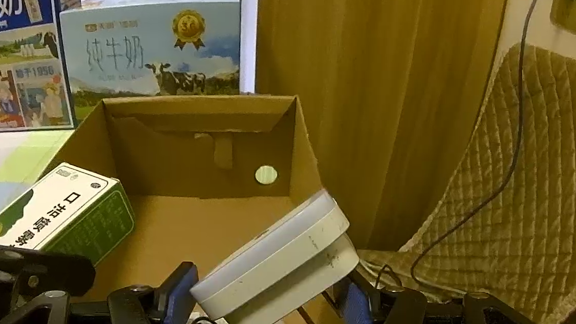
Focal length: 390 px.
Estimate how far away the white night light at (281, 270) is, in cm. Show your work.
True size ≈ 5.1 cm
Edges: (216, 319), (348, 221)
Size in the image = √((348 - 216)² + (319 - 221)²) = 164 px
Depth = focal length × true size / size in the image = 390 × 5.1 / 164 = 12.1 cm
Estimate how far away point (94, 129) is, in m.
0.359
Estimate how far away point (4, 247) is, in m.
0.118
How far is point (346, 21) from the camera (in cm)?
63.7
